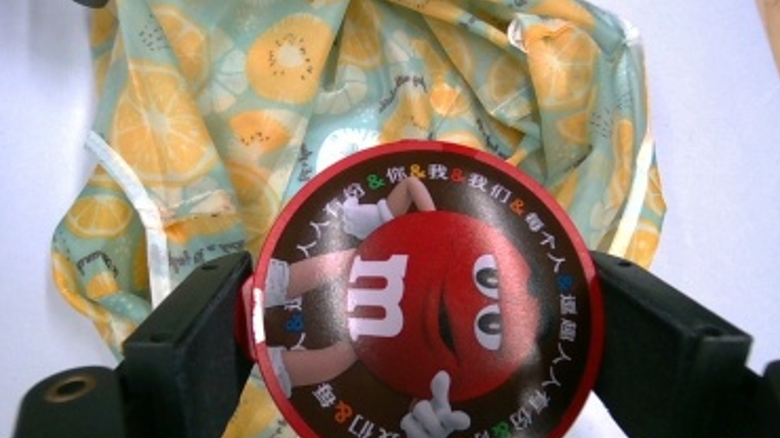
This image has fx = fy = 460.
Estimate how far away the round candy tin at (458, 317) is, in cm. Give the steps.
Actual span ≈ 6.3 cm
Edges: (251, 317), (601, 317)
Span in pixels = 601 - 251 = 350 px
Depth = focal length × actual span / span in pixels = 460 × 6.3 / 350 = 8.3 cm
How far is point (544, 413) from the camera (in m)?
0.081
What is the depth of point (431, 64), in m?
0.257
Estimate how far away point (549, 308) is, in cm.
8.3
